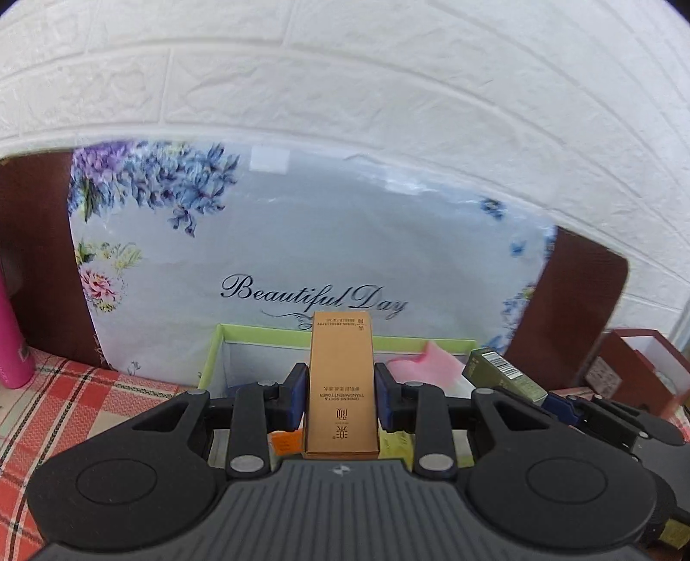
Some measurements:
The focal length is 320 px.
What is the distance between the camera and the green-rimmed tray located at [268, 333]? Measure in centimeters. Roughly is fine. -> 30 centimetres.
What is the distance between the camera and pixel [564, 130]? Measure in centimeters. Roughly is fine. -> 25 centimetres.
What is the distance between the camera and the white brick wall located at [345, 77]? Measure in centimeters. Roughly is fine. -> 22 centimetres.
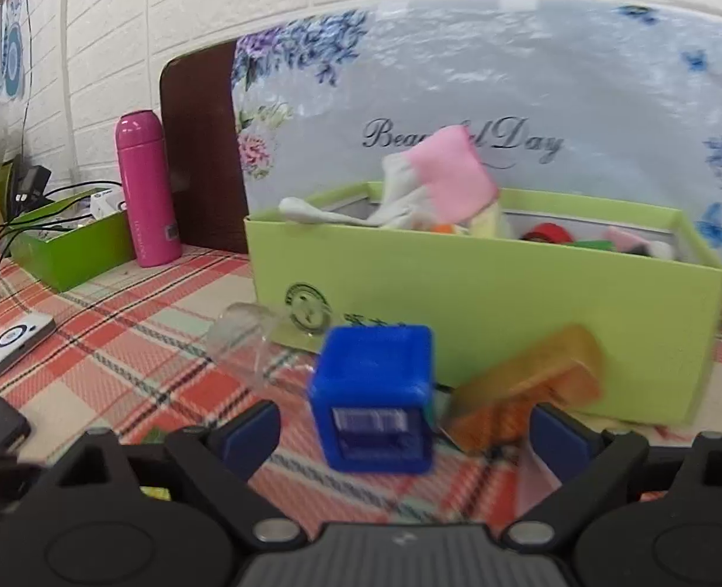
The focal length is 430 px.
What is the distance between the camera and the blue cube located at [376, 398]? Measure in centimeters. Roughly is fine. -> 18 centimetres.
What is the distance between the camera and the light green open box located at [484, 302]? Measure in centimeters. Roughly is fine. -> 21 centimetres.
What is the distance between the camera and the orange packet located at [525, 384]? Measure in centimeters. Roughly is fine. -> 18 centimetres.
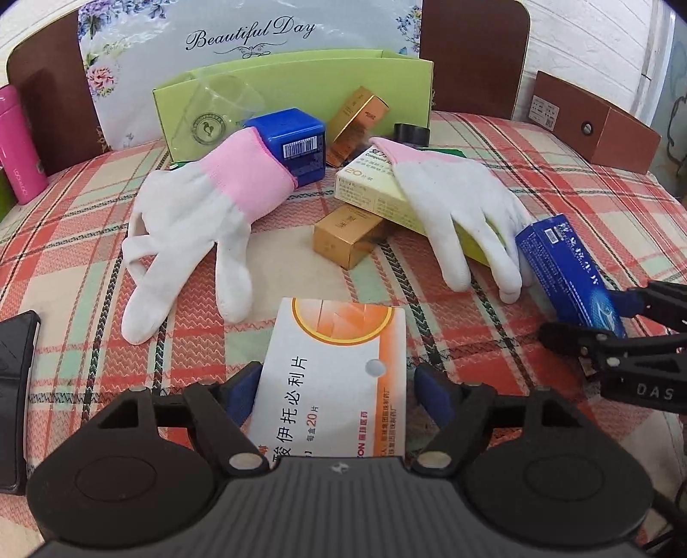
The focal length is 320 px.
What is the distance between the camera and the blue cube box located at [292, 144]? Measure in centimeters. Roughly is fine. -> 23 centimetres.
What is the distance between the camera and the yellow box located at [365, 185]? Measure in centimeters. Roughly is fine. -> 20 centimetres.
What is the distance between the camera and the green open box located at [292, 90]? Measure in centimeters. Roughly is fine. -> 26 centimetres.
